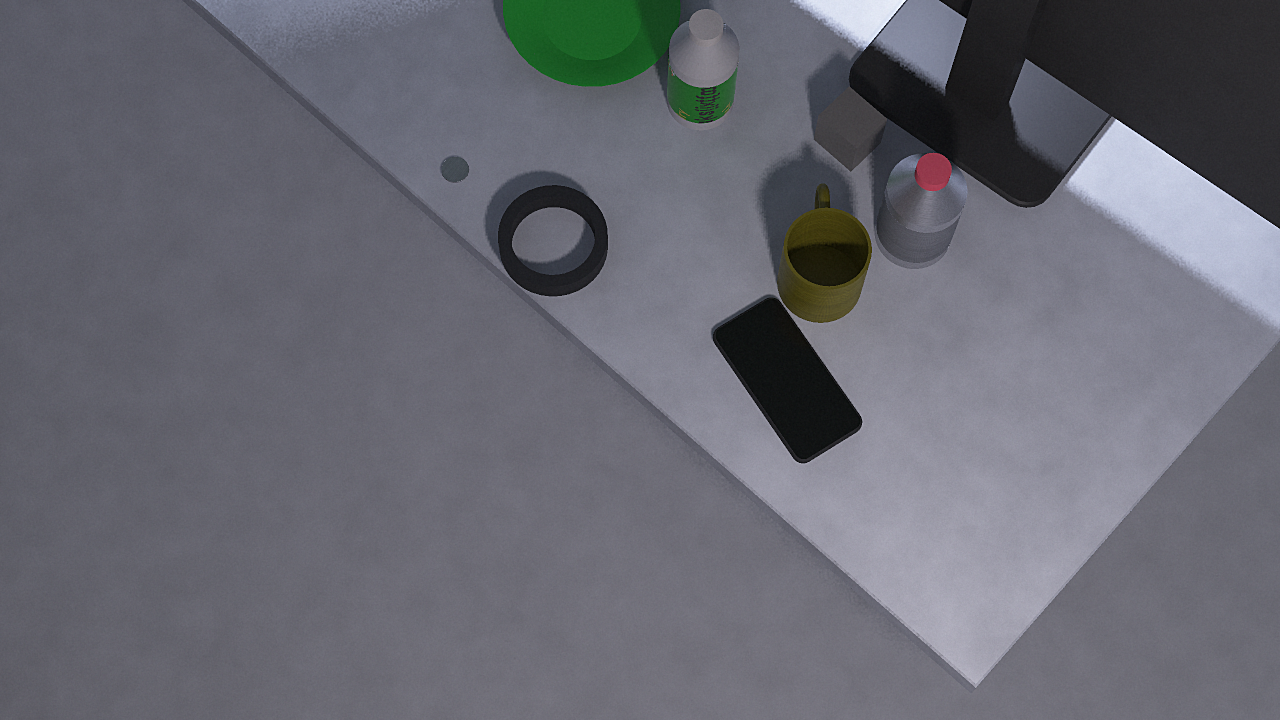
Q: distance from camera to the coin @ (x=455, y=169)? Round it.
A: The z-distance from the camera to the coin @ (x=455, y=169) is 2.0 metres.
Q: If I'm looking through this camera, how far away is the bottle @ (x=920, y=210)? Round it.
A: The bottle @ (x=920, y=210) is at a depth of 1.9 metres.
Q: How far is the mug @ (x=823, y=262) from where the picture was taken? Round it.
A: The mug @ (x=823, y=262) lies at roughly 2.0 metres from the camera.
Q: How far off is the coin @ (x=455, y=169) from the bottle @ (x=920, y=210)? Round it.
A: Between the bottle @ (x=920, y=210) and the coin @ (x=455, y=169), the distance is 0.4 metres.
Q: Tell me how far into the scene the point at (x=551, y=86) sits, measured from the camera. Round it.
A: Looking through the camera, the point at (x=551, y=86) is about 2.0 metres away.
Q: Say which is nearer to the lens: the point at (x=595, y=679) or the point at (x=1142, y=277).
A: Of the two, the point at (x=595, y=679) and the point at (x=1142, y=277), the one nearest the camera is the point at (x=1142, y=277).
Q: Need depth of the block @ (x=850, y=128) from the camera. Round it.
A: The distance between the lens and the block @ (x=850, y=128) is 2.0 metres.
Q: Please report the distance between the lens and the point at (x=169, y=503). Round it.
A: Relative to the camera, the point at (x=169, y=503) sits at a depth of 2.6 metres.
